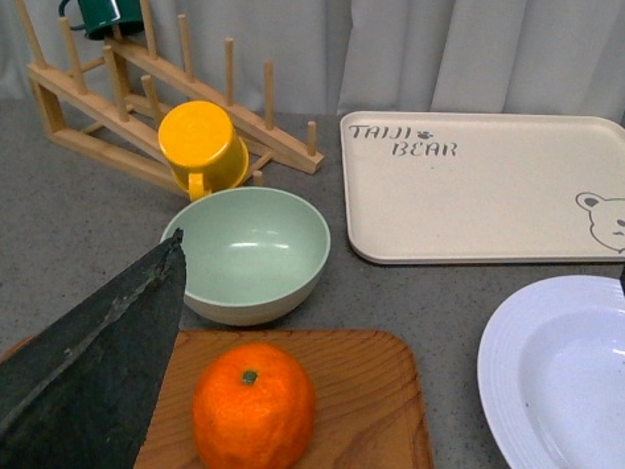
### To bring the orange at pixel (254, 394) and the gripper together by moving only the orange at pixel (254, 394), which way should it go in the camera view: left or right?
right

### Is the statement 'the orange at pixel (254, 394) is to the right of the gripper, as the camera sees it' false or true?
false

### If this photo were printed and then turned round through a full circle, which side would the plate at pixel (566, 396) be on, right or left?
right

